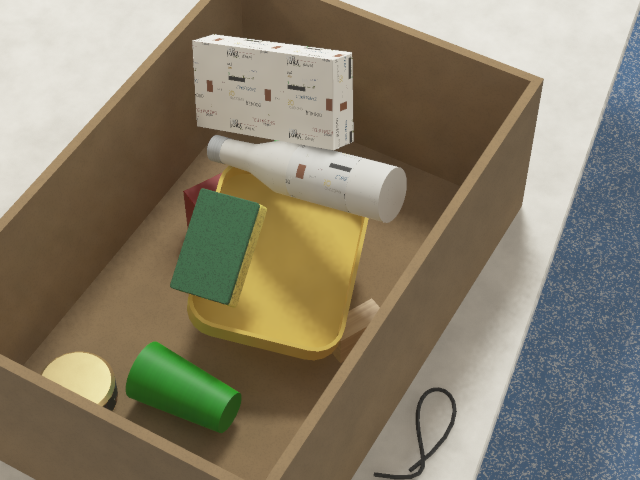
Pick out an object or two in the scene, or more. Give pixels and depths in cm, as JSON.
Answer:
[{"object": "sponge", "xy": [218, 247], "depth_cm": 149.9}]

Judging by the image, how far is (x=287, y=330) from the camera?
1557mm

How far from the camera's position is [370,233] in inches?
67.46

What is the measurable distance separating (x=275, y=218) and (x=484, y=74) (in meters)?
0.286

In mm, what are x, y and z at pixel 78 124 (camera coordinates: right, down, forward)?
(-311, -149, 1829)

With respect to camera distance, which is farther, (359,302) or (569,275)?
(569,275)

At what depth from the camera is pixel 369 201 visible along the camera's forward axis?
4.831ft

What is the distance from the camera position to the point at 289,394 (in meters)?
1.572

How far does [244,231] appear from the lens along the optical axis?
1.491 metres

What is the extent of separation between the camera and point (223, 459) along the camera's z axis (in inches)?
59.89

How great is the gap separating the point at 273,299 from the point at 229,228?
11.4 cm

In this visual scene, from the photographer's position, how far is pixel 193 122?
68.57 inches

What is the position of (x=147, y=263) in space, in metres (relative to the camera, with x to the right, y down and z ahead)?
(-0.205, 0.028, 1.686)

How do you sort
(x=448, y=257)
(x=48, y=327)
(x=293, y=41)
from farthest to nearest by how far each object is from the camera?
(x=293, y=41) → (x=48, y=327) → (x=448, y=257)

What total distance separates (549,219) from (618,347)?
871mm

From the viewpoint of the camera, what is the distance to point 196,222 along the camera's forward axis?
1.514m

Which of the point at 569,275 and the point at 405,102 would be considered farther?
the point at 569,275

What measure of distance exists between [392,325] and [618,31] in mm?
728
